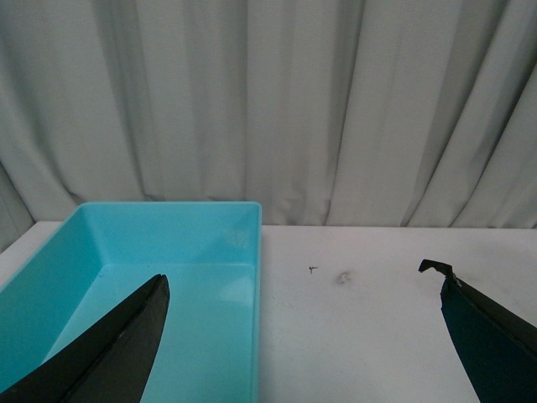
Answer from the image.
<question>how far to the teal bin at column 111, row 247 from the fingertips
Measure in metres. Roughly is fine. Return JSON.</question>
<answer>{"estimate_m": 0.44}</answer>
